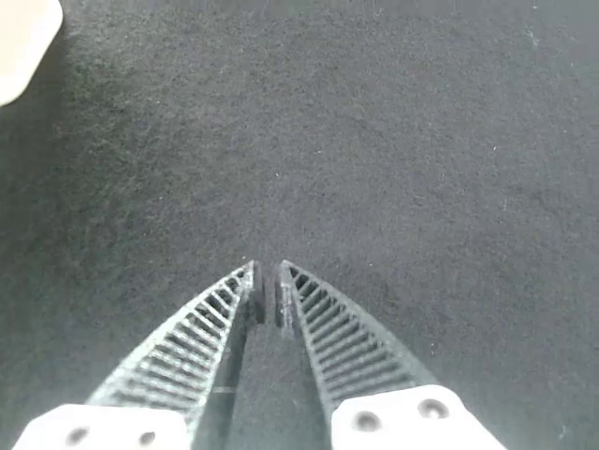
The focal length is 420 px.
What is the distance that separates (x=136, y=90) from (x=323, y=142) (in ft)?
0.303

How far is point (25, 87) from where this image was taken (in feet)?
0.633

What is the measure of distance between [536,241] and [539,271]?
0.050 feet

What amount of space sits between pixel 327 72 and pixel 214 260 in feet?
0.383

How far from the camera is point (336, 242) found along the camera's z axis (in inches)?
7.53

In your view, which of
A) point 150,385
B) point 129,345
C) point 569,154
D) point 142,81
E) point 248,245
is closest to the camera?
point 150,385

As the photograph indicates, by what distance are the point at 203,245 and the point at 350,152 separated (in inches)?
3.33

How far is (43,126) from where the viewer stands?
0.616 ft

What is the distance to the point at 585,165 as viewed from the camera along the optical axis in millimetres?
231

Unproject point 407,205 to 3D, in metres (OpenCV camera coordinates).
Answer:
(0.054, -0.006, 0.204)

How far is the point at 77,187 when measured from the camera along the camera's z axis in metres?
0.181

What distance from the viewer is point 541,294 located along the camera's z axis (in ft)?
0.652

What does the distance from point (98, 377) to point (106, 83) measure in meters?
0.130

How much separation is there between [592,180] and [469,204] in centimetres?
7.7

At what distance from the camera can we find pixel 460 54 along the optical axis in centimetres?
24.5

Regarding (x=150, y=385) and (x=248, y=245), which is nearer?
(x=150, y=385)

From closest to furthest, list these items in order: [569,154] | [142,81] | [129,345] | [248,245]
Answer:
[129,345]
[248,245]
[142,81]
[569,154]

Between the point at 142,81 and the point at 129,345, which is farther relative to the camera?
the point at 142,81

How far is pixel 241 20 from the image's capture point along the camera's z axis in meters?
0.228

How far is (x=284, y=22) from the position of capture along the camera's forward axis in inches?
9.15

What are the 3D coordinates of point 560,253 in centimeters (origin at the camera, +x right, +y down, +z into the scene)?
(13.0, 1.7, 20.9)

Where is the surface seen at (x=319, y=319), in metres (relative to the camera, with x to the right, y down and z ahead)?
(0.006, 0.026, 0.109)

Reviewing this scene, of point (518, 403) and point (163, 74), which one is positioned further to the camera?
point (163, 74)
